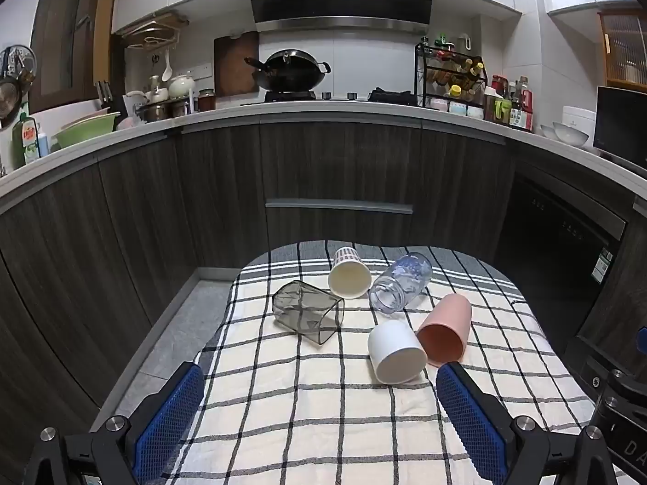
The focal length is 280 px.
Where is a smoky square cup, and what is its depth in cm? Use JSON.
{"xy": [307, 311], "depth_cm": 39.9}
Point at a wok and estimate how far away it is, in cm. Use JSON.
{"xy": [289, 71], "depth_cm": 93.7}
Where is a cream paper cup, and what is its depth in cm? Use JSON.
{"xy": [349, 273], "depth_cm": 48.2}
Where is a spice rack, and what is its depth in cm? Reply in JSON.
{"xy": [452, 78], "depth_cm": 103.3}
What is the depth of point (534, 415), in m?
0.278
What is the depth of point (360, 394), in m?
0.340
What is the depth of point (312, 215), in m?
1.130
